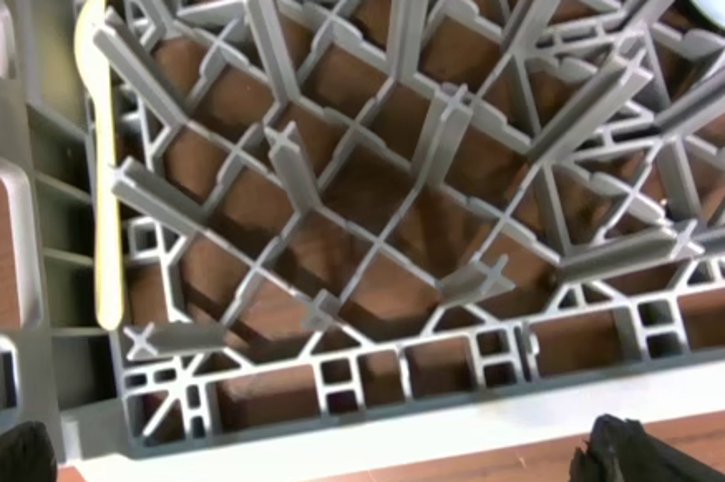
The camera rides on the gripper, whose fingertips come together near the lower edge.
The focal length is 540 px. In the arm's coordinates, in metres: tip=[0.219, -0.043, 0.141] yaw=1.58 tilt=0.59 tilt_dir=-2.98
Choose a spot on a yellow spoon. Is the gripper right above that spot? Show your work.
Yellow spoon: at (108, 297)
Where the gripper would land: (342, 398)
Gap right in the picture ≈ -0.099 m
Gap up in the picture ≈ 0.043 m
Picture right, in the arm's axes = (cos(yaw), sin(yaw)) = (cos(1.58), sin(1.58)) = (-0.009, 1.000)
Picture up, in the arm's axes = (-sin(yaw), cos(yaw)) = (-1.000, -0.009)
Move = gap right × picture right + gap up × picture up = -0.099 × (-0.009, 1.000) + 0.043 × (-1.000, -0.009) = (-0.042, -0.099) m
Target = tip + move = (0.219, -0.043) + (-0.042, -0.099) = (0.177, -0.142) m
Length of the move = √((-0.042)² + (-0.099)²) = 0.108 m
Lined up (within 0.02 m)? 0.108 ≥ 0.02, so no
